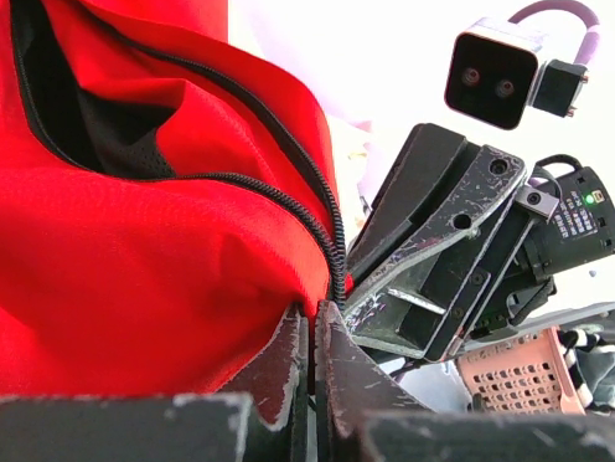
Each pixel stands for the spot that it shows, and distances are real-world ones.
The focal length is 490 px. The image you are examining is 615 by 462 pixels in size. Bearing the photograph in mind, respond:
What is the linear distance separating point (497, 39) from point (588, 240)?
0.152 m

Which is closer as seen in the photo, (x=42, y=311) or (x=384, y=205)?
(x=42, y=311)

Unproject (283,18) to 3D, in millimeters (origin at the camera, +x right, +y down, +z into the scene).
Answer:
(-32, -282, 651)

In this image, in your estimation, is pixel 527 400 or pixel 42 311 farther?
pixel 527 400

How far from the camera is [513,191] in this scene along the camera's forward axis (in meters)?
0.212

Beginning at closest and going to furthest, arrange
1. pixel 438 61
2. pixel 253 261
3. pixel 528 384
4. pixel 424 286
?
1. pixel 253 261
2. pixel 424 286
3. pixel 438 61
4. pixel 528 384

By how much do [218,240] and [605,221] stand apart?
0.265 meters

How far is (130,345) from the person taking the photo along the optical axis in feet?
0.510

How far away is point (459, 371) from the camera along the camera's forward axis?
33.09 inches

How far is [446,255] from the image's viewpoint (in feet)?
0.719

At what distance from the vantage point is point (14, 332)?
0.155m

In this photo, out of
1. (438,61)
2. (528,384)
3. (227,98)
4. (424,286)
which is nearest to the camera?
(227,98)

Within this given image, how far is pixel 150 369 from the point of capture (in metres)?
0.156

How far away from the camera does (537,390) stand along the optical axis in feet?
2.586

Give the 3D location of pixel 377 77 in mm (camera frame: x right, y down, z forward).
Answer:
(94, -206, 659)

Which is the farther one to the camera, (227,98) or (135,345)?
(227,98)

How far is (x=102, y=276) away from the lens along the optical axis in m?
0.149

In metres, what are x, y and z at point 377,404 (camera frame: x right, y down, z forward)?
(0.011, 0.028, 0.077)

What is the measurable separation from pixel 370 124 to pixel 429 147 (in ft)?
1.575

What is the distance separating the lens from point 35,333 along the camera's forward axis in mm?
157

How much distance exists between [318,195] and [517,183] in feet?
0.310

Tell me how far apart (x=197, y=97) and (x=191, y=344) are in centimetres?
9.1

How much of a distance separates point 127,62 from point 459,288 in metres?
0.178
